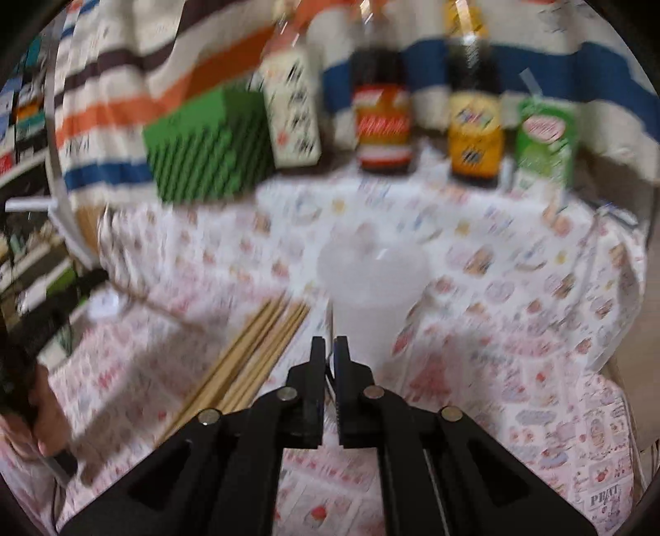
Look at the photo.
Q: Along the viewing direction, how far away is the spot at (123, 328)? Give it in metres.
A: approx. 0.303m
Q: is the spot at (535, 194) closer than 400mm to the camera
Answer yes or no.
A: yes
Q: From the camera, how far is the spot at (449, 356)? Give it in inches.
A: approx. 9.0in
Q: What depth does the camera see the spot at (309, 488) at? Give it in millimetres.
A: approx. 137mm
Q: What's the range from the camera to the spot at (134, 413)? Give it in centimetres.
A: approx. 18.2cm
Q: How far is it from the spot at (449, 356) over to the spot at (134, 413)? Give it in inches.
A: approx. 13.4in
